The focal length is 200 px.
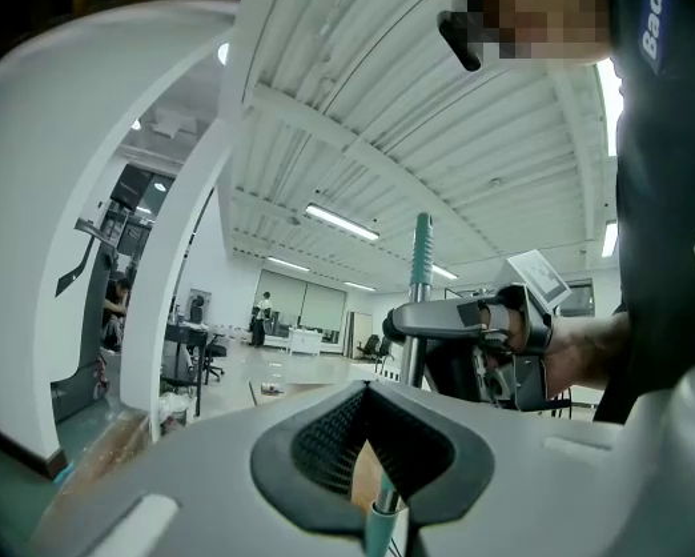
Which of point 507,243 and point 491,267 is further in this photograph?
point 491,267

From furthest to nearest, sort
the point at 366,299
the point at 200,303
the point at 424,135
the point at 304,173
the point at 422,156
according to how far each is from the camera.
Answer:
the point at 366,299 → the point at 200,303 → the point at 304,173 → the point at 422,156 → the point at 424,135

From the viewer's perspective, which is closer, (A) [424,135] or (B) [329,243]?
(A) [424,135]

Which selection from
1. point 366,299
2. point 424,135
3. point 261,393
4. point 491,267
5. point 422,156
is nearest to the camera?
point 261,393

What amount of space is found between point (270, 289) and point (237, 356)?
224.4 centimetres

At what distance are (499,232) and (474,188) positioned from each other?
1177 millimetres

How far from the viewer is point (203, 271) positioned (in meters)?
5.529

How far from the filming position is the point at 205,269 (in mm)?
5572

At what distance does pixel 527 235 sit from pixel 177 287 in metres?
8.495

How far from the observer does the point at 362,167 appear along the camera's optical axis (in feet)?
7.059

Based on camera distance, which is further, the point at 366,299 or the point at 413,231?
the point at 366,299

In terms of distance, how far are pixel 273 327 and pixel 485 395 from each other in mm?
6234

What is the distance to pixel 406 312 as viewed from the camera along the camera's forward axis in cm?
16.6

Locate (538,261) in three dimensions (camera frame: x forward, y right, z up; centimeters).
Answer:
(16.2, 20.3, 1.9)

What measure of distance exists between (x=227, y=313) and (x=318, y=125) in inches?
233.57

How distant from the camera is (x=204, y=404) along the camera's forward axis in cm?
178.2

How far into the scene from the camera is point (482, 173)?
177.5 cm

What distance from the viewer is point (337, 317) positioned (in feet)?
20.582

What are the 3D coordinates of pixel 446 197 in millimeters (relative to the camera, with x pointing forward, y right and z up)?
(2311, 1261, 1051)

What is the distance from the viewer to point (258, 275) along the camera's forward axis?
6.229 metres

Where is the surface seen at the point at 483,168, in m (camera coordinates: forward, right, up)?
(1.706, 1.421, 1.184)

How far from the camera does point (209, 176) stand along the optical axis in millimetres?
1323

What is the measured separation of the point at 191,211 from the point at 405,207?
8.247ft
